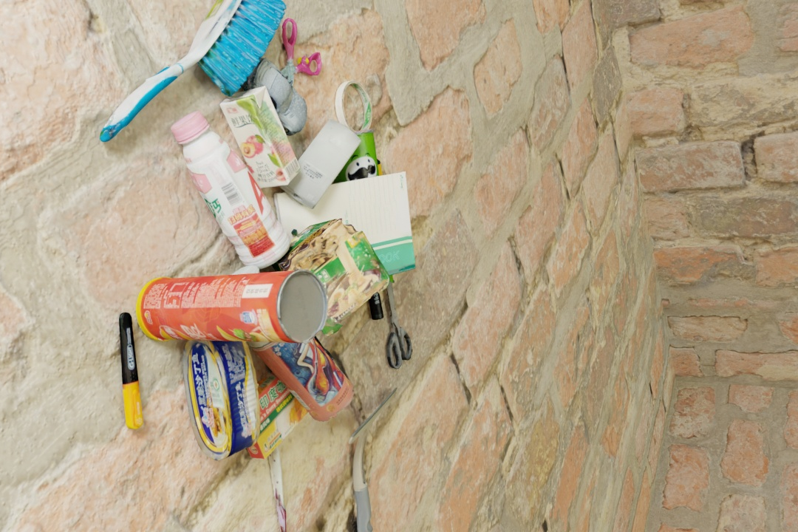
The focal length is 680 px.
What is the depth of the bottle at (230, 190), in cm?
80.6
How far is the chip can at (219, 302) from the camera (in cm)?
68.8
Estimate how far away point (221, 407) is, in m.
0.75
